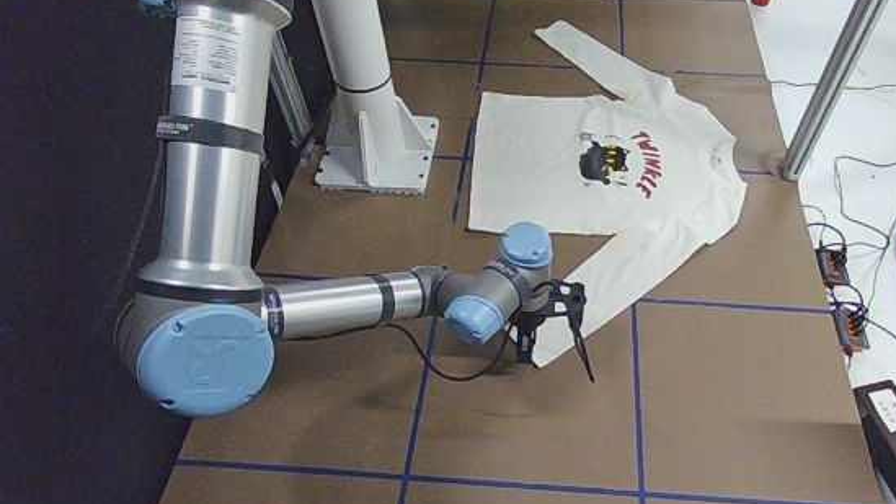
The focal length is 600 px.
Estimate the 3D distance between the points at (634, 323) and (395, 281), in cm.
51.6
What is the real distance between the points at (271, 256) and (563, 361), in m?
0.670
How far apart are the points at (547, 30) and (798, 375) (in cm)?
125.0
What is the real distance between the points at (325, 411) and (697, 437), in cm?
66.7
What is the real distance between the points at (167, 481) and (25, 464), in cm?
27.5
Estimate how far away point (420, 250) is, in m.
1.308
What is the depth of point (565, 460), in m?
1.038
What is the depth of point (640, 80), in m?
1.660
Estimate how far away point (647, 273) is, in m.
1.271
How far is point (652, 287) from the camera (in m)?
1.256
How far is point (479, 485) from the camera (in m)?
1.012
